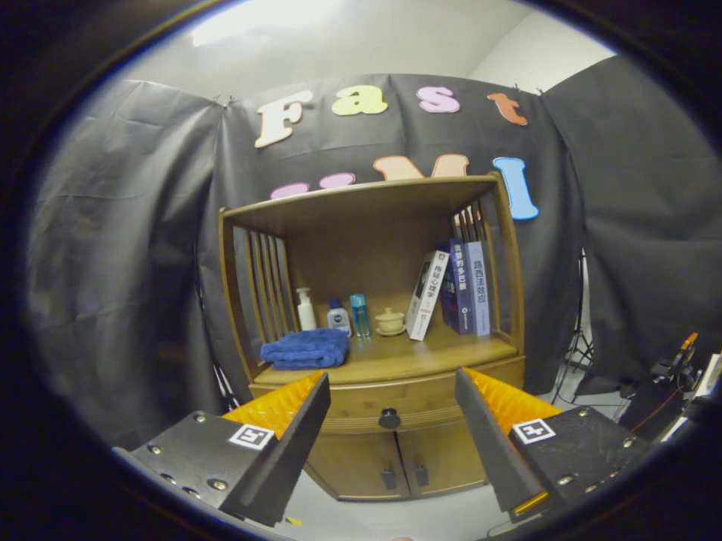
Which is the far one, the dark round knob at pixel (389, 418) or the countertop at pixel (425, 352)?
countertop
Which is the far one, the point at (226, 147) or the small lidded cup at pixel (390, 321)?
point at (226, 147)
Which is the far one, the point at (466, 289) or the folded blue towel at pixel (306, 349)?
point at (466, 289)
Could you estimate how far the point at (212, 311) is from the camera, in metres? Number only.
0.79
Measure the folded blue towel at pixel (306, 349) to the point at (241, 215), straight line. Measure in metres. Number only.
0.34
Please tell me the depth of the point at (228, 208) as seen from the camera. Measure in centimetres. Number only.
45
